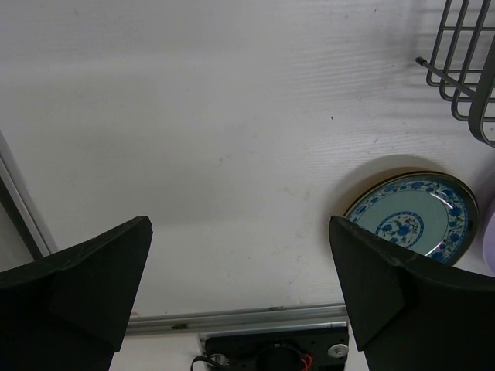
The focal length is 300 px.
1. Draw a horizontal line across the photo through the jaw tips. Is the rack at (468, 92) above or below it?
In the photo, the rack at (468, 92) is above the jaw tips.
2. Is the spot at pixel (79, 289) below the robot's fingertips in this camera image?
Yes.
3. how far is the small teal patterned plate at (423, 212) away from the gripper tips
25.3 centimeters away.
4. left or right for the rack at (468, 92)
Pretty sure it's right.
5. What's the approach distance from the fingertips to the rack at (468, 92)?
Roughly 7.2 centimeters.
